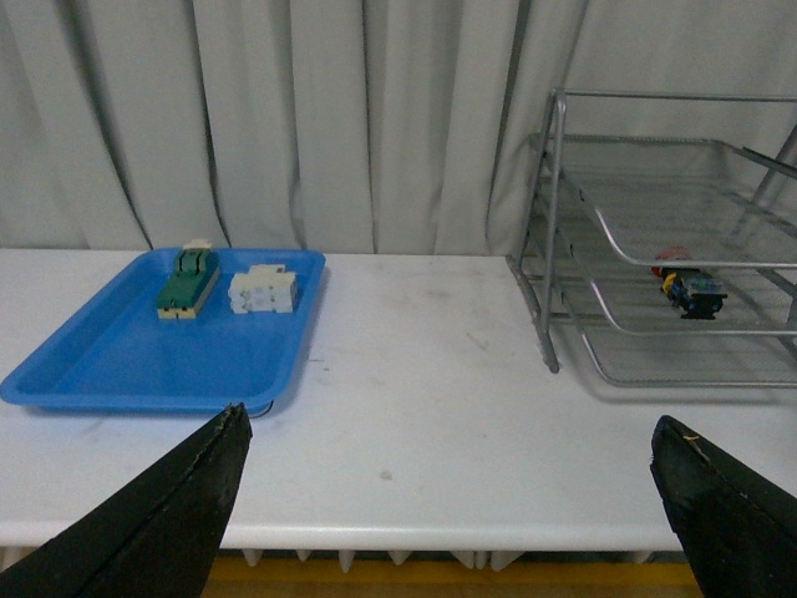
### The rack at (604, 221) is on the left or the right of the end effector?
right

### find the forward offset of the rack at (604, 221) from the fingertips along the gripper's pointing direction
317 mm

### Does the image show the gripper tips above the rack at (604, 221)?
no

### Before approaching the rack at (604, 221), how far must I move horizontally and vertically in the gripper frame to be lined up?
right 164 mm, then down 76 mm

